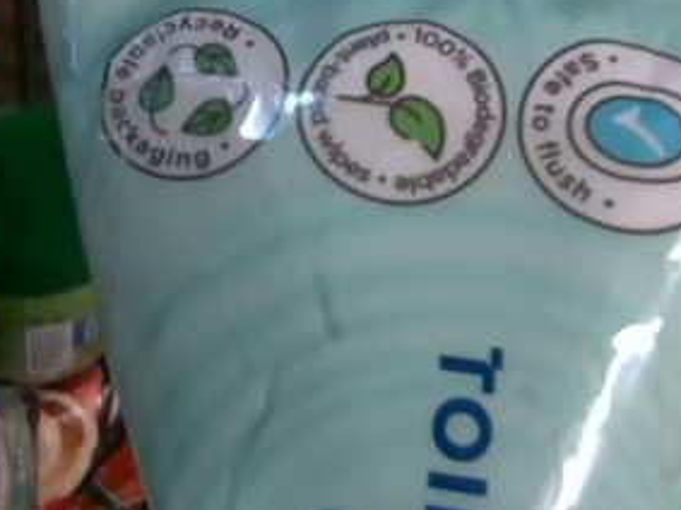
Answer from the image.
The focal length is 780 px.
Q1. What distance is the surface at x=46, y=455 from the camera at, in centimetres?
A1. About 27.1 cm.

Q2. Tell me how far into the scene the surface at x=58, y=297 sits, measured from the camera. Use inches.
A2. 9.2 in, roughly.

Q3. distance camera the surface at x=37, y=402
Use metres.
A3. Close to 0.265 m.

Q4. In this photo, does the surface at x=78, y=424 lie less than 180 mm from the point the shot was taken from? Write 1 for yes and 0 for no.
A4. 0

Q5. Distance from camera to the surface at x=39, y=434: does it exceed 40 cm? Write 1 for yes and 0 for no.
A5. 0

